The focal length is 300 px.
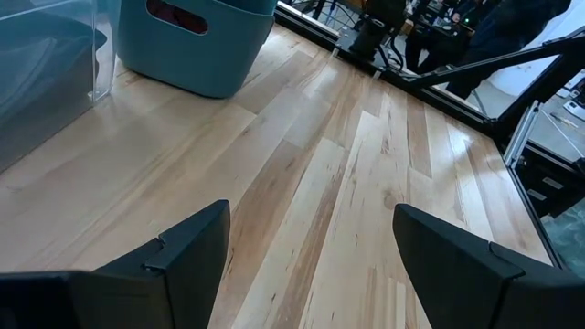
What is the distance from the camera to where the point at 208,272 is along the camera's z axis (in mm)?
84

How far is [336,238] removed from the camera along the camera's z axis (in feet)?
0.963

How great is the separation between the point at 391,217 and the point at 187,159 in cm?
23.7

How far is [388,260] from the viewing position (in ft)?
0.977

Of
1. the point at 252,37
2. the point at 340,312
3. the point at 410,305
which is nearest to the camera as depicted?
the point at 340,312

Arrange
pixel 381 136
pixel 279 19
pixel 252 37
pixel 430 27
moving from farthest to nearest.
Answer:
pixel 430 27 → pixel 279 19 → pixel 381 136 → pixel 252 37

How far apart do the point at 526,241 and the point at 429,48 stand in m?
2.415

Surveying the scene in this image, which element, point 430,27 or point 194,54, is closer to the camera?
point 194,54

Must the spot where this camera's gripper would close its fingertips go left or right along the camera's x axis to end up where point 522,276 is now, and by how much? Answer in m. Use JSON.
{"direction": "right", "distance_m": 0.036}

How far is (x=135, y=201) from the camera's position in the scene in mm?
239

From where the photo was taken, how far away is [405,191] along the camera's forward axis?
39.8 centimetres

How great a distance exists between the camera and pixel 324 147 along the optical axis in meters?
0.398

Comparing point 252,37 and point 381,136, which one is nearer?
point 252,37

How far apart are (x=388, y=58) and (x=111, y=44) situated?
60.5cm

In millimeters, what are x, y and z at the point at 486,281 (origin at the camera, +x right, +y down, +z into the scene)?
(42, 25, 64)

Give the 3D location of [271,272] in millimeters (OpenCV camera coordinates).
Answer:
(-19, 85, 240)

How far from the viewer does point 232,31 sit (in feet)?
1.026

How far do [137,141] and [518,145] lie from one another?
0.717 meters

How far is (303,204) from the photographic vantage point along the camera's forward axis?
1.015 feet

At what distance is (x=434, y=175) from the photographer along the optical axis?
46.3cm

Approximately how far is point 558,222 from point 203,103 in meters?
0.925

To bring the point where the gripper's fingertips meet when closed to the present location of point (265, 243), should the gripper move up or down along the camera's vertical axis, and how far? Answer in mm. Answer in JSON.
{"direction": "down", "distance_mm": 47}

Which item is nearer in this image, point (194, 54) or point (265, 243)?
point (265, 243)

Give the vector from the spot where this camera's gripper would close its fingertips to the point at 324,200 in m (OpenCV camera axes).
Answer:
(0.022, 0.017, 0.216)

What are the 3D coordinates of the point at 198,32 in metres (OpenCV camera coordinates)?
(-0.106, -0.149, 0.324)

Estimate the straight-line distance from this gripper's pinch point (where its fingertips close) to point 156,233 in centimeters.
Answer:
16.9

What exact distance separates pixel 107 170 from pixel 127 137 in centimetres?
4.6
